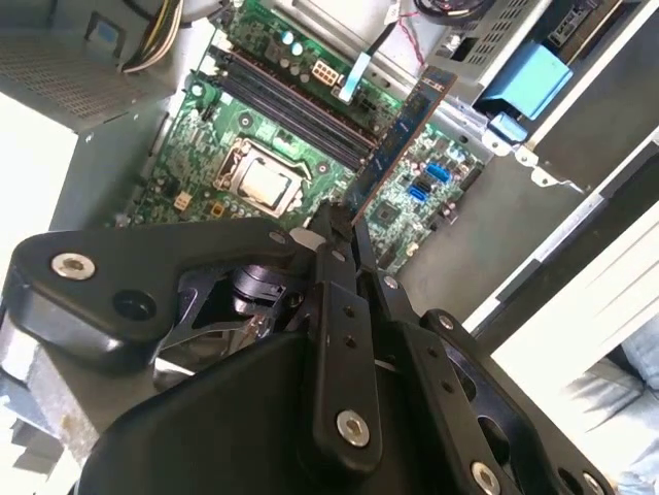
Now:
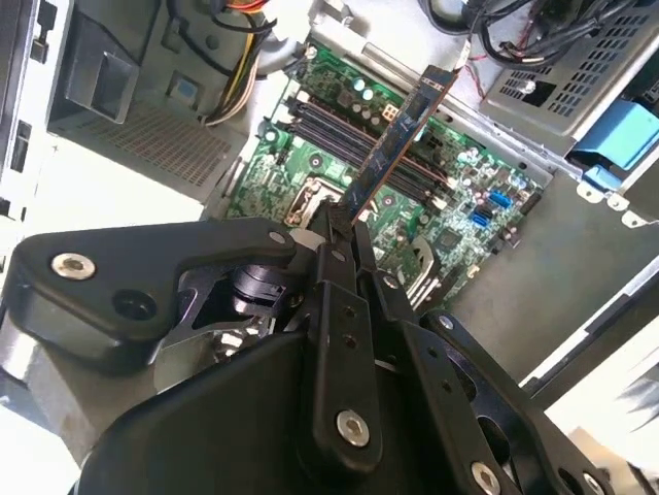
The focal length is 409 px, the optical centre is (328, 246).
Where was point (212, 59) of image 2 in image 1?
[134, 2]
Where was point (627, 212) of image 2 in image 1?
[536, 169]
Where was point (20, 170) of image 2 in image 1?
out of view
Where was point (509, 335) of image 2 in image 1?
hidden
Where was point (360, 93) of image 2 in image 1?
[290, 47]
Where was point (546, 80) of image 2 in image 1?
[471, 36]
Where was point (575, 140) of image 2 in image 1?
[482, 87]
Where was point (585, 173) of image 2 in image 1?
[490, 122]
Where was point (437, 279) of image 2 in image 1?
hidden
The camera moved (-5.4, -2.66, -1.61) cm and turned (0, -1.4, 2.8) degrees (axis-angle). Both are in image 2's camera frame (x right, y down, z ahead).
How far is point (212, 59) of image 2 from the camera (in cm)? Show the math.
Same point in image 1: (134, 2)
Lens distortion: small
Corrected for the turn = (134, 2) rotated by (0, 1.4, -2.8) degrees = (135, 14)
Disparity in x = 135 - 212 = -77 px
Pixels from centre = 135 - 328 = -193 px
Depth = (focal length * move right - pixels from centre * move ahead) / disparity = (409 * (-5.4) - (-193) * (-1.61)) / (-77) = (-2208.6 - 310.73) / (-77) = -2519.33 / (-77) = 32.7 cm
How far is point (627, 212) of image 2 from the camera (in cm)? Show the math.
Same point in image 1: (536, 169)
Lens distortion: small
Corrected for the turn = (536, 169) rotated by (0, 1.4, -2.8) degrees = (545, 158)
Disparity in x = 545 - 627 = -82 px
Pixels from centre = 545 - 328 = 217 px
Depth = (focal length * move right - pixels from centre * move ahead) / disparity = (409 * (-5.4) - 217 * (-1.61)) / (-82) = (-2208.6 - (-349.37)) / (-82) = -1859.23 / (-82) = 22.7 cm
